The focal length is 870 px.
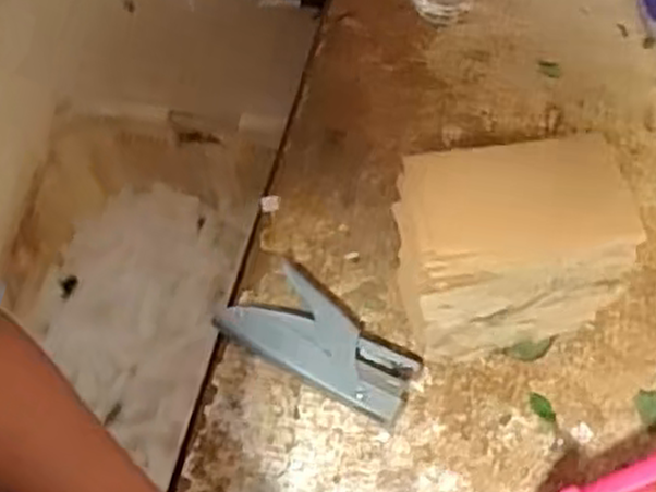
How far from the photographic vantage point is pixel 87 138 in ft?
4.437

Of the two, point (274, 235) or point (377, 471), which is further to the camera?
point (274, 235)

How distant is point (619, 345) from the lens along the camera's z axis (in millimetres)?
661

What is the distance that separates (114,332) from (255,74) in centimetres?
77.5

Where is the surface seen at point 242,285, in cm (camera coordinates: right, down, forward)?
(-6.7, 3.0, 72.1)

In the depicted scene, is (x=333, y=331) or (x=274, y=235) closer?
(x=333, y=331)

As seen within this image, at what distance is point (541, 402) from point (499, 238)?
155 mm

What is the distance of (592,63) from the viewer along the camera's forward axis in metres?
0.788

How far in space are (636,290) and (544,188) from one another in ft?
0.554

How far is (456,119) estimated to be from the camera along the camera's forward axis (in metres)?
0.770

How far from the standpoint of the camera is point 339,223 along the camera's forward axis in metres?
0.725

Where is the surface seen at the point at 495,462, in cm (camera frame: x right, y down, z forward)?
(12.1, 15.4, 62.8)

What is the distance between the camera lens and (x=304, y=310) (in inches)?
26.63

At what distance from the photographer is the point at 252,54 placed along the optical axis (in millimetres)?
1907

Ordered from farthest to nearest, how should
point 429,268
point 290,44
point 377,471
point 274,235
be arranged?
point 290,44 → point 274,235 → point 377,471 → point 429,268

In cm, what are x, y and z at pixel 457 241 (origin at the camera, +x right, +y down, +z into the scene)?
(8.5, -0.3, 56.7)

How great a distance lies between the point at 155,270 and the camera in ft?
4.470

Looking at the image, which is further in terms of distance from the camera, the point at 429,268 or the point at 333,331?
the point at 333,331

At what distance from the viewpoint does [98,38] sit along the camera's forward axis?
194.9cm

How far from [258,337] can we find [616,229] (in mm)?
275

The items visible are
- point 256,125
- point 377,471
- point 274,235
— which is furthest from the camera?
point 256,125

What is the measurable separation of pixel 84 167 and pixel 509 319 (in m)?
0.923

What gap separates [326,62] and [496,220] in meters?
0.319
